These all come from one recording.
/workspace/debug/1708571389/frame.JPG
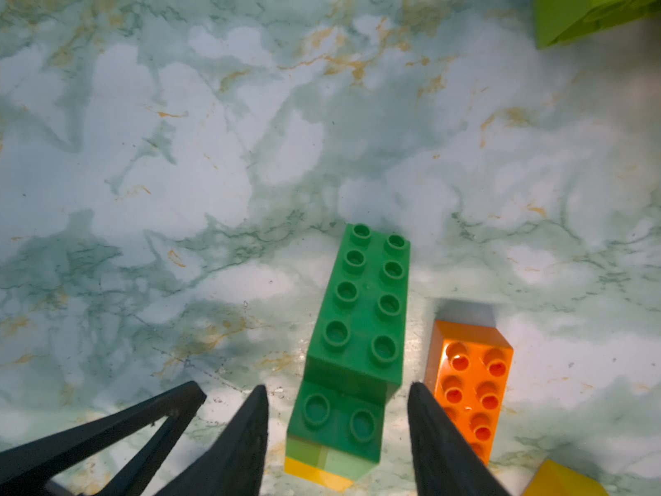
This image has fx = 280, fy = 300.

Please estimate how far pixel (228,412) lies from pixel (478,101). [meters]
~0.213 meters

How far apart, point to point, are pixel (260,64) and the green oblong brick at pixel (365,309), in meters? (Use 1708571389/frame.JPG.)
~0.119 meters

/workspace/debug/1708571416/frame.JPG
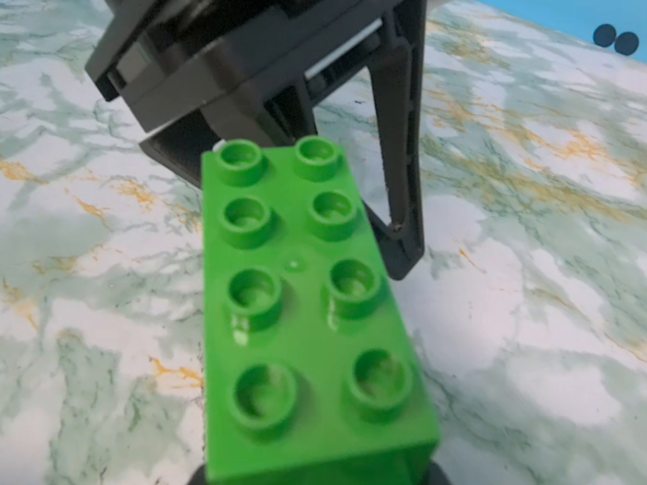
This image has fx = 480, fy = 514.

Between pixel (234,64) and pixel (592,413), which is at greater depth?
pixel (592,413)

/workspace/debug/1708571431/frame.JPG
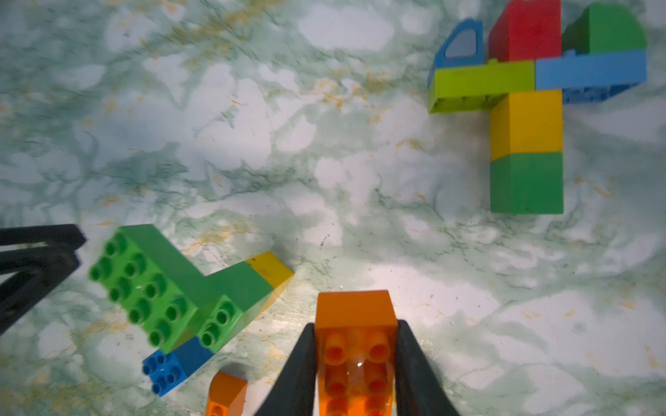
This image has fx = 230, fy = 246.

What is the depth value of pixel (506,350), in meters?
~0.184 meters

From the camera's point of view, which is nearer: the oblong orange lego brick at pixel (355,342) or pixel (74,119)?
the oblong orange lego brick at pixel (355,342)

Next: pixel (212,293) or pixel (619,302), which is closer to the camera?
pixel (212,293)

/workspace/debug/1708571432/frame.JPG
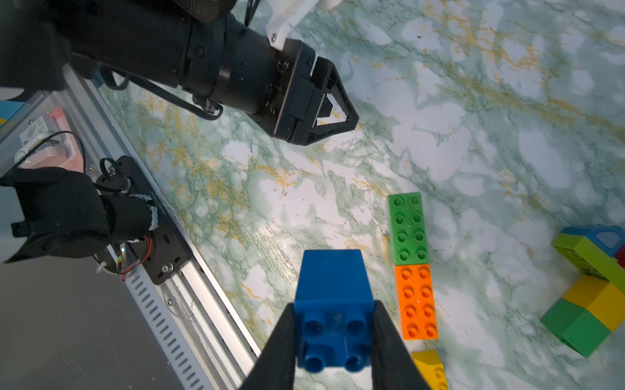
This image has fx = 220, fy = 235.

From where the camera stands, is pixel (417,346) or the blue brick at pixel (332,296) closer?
the blue brick at pixel (332,296)

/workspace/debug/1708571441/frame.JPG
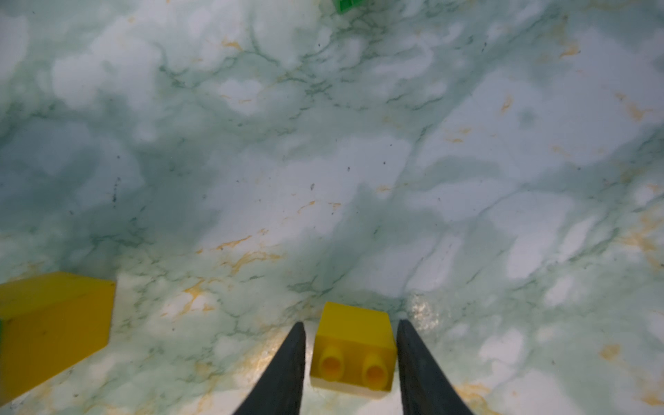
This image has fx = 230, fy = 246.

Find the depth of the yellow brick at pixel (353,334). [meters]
~0.090 meters

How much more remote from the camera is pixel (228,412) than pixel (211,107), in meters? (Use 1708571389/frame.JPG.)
~0.036 meters

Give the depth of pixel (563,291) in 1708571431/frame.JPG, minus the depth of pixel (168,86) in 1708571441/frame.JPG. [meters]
0.061 meters

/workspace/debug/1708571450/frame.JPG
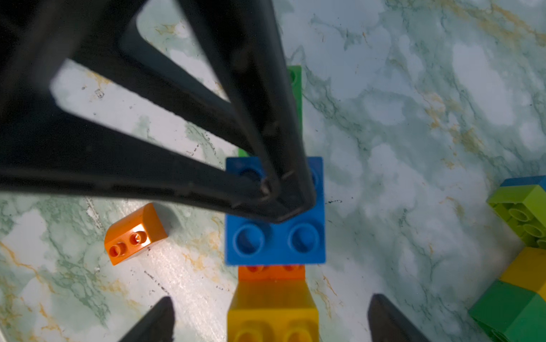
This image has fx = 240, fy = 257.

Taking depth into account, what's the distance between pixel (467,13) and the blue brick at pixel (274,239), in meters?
~0.300 meters

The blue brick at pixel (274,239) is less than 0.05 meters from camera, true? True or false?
false

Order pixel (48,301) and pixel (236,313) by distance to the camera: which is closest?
pixel (236,313)

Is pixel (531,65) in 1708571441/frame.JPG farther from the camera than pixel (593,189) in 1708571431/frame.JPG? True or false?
false

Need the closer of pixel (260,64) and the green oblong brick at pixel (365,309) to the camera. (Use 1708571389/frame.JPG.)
the green oblong brick at pixel (365,309)

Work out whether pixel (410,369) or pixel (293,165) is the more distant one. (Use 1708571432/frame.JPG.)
pixel (293,165)

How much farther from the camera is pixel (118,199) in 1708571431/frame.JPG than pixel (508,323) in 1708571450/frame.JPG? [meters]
0.063 meters

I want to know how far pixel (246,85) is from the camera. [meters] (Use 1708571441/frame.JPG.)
~0.116 meters

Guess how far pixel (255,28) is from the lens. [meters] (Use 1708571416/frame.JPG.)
~0.103 meters

